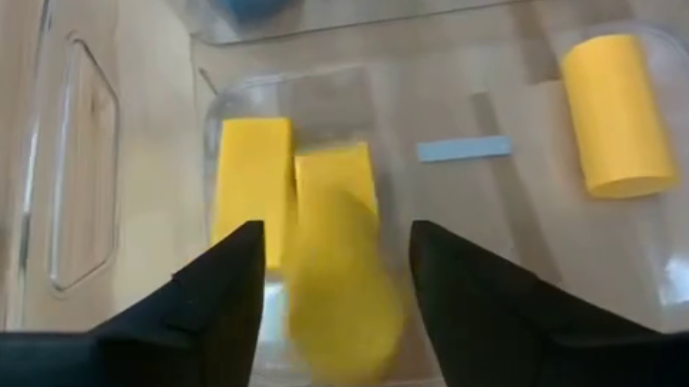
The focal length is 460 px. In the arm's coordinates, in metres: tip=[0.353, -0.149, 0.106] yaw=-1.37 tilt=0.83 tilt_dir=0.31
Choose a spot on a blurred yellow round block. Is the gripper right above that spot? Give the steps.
Blurred yellow round block: at (340, 290)
Going straight down, the gripper lands at: (342, 297)
Error right in the image ≈ -0.001 m
Error up in the image ≈ 0.002 m
Image right, in the arm's axes = (cos(yaw), sin(yaw)) = (cos(-1.37), sin(-1.37)) = (0.199, -0.980)
Image up, in the arm's axes = (-sin(yaw), cos(yaw)) = (0.980, 0.199)
Move = error right * image right + error up * image up = -0.001 * (0.199, -0.980) + 0.002 * (0.980, 0.199) = (0.002, 0.001) m
Goal = tip + move = (0.353, -0.149) + (0.002, 0.001) = (0.355, -0.148) m
Distance to move = sqrt(0.002^2 + 0.001^2) = 0.002 m
Lined up (within 0.02 m)? 0.002 < 0.02, so yes
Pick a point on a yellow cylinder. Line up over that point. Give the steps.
Yellow cylinder: at (615, 113)
Going straight down, the gripper lands at: (342, 297)
Error right in the image ≈ 0.113 m
Error up in the image ≈ 0.070 m
Image right, in the arm's axes = (cos(yaw), sin(yaw)) = (cos(-1.37), sin(-1.37)) = (0.199, -0.980)
Image up, in the arm's axes = (-sin(yaw), cos(yaw)) = (0.980, 0.199)
Move = error right * image right + error up * image up = 0.113 * (0.199, -0.980) + 0.070 * (0.980, 0.199) = (0.091, -0.097) m
Goal = tip + move = (0.353, -0.149) + (0.091, -0.097) = (0.444, -0.246) m
Distance to move = sqrt(0.091^2 + (-0.097)^2) = 0.133 m
Lined up already (within 0.02 m)? 0.133 >= 0.02, so no
